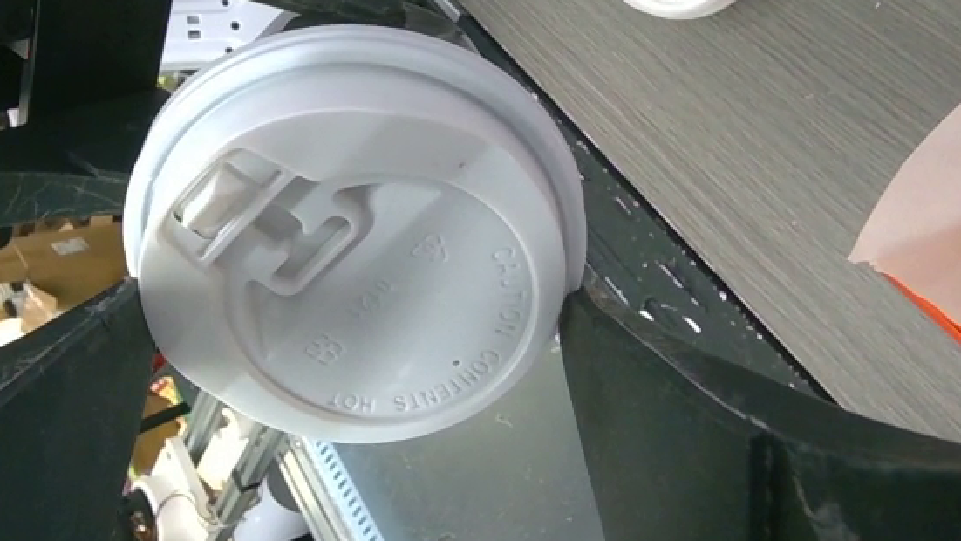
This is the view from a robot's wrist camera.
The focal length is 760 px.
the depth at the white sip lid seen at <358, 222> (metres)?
The camera is 0.132 m from the white sip lid seen at <358, 222>.
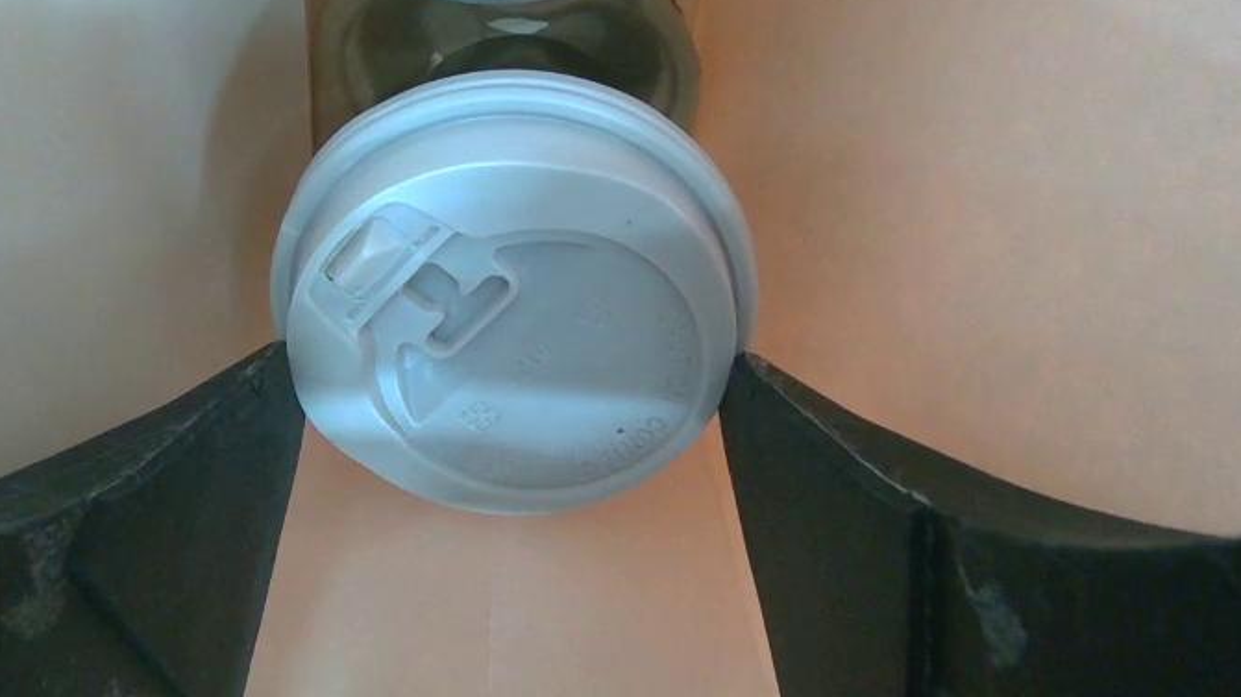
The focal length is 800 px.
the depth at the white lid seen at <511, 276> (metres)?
The camera is 0.126 m from the white lid seen at <511, 276>.
